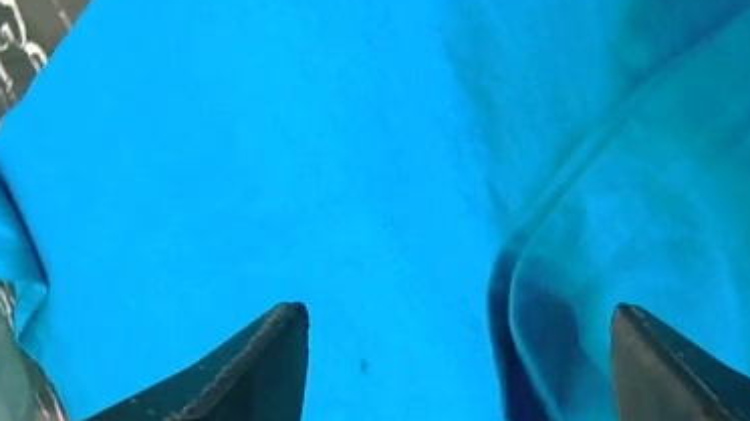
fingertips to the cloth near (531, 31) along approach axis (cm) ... 7
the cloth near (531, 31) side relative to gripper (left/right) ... right
